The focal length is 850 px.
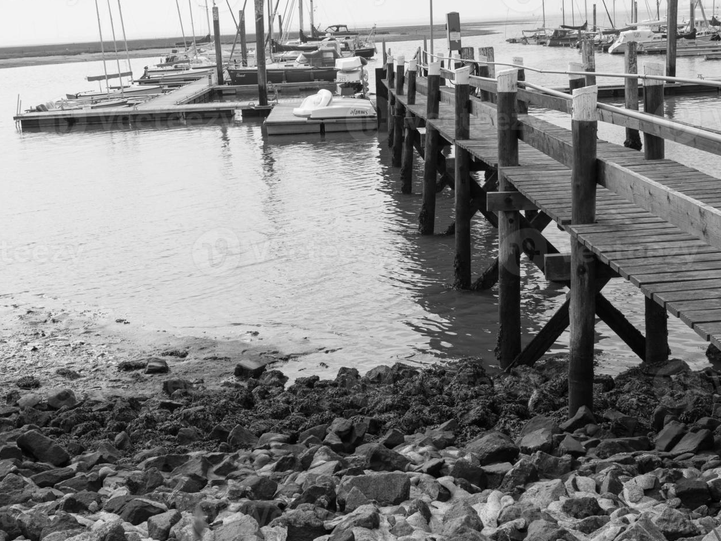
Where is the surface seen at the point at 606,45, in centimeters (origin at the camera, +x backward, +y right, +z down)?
(-7289, 2109, -1926)

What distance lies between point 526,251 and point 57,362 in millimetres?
5103

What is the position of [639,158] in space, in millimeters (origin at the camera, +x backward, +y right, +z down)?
(-8267, 2711, -1091)

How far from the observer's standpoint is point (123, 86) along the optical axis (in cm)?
4528

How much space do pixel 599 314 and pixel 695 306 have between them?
7.52 ft

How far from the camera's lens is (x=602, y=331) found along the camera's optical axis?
29.6 feet

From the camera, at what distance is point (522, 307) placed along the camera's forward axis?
1000 cm

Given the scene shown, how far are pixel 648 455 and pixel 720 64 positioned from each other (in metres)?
49.2

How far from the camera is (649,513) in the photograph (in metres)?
4.38

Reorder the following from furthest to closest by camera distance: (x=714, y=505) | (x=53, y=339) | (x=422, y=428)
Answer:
(x=53, y=339)
(x=422, y=428)
(x=714, y=505)

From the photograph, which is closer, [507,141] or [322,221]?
[507,141]

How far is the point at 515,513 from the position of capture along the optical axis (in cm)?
446

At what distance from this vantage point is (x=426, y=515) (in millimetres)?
4628

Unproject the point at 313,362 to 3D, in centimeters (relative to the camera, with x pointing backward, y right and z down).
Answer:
(-870, -48, 94)

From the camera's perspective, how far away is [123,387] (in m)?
8.33

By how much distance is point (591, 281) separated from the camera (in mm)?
6027

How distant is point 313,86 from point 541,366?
38.1 metres

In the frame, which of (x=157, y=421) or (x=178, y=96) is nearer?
(x=157, y=421)

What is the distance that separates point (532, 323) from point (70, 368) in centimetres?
501

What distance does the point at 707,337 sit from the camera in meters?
4.30

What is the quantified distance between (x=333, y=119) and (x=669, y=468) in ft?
76.3

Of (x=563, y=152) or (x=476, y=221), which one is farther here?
(x=476, y=221)

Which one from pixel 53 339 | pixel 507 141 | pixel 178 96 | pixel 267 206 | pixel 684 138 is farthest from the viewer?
pixel 178 96
